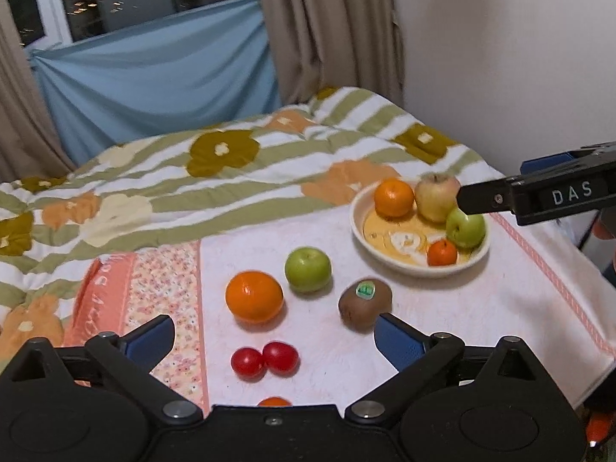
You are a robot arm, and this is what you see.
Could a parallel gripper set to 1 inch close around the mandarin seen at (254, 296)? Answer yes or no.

no

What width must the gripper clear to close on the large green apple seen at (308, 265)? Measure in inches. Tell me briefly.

The estimated width of the large green apple seen at (308, 265) is 2.1 inches.

